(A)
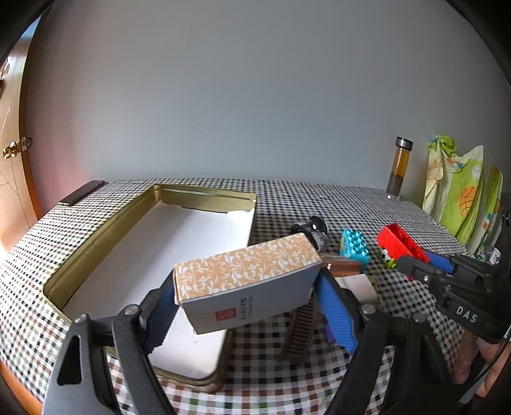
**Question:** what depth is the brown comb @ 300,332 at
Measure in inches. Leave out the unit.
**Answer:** 6.1

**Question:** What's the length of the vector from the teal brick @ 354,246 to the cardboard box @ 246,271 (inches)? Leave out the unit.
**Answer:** 8.0

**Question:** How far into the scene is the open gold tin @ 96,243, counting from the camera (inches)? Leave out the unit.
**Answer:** 7.7

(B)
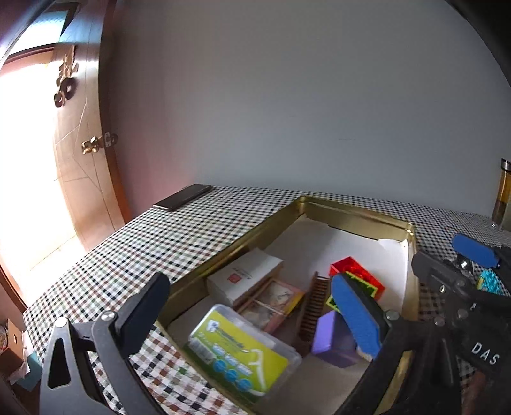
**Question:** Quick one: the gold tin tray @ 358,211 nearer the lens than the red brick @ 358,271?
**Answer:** No

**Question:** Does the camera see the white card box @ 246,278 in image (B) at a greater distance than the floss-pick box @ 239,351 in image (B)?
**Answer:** Yes

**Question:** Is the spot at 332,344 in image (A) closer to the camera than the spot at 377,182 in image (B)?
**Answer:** Yes

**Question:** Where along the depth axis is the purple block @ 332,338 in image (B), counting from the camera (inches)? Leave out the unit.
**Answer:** 4.2

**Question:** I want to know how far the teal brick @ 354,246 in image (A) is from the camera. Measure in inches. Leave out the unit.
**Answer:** 9.2

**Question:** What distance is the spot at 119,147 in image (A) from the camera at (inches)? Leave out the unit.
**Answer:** 18.4

